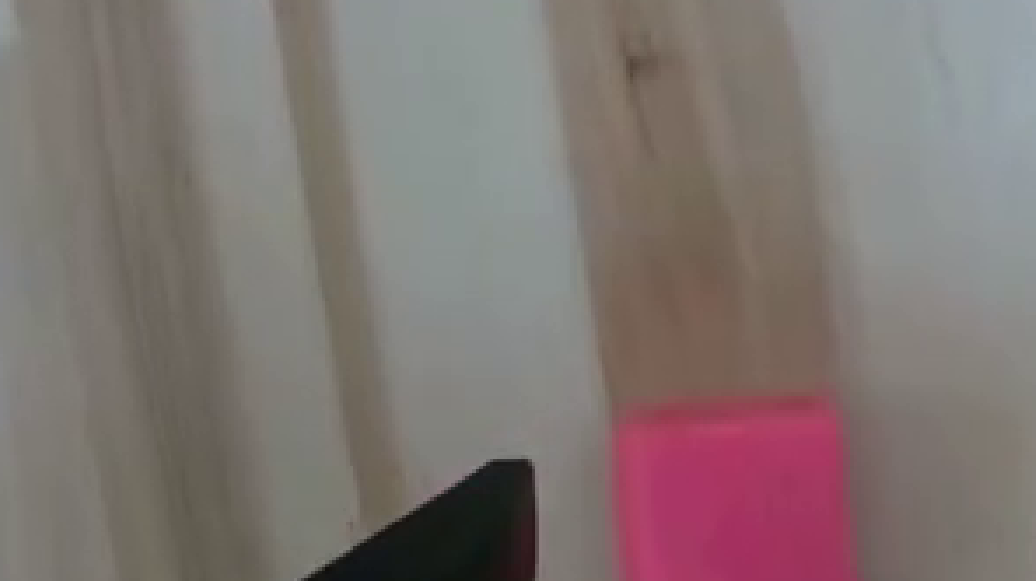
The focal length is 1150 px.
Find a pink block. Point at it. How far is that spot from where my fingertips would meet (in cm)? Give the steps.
Where the fingertips would meet: pixel (800, 512), depth ≈ 10.9 cm
Pink block: pixel (736, 558), depth ≈ 15.2 cm
Forward = object depth − fingertip depth = 15.2 − 10.9 = 4.3 cm
Right of the fingertips ≈ -0.4 cm
Down from the fingertips ≈ 1.3 cm
Straight-line distance = √(forward² + right² + down²) = √(4.3² + (-0.4)² + 1.3²) = 4.5 cm
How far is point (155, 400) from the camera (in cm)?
18.8
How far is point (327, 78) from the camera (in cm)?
18.5
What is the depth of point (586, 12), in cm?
18.3
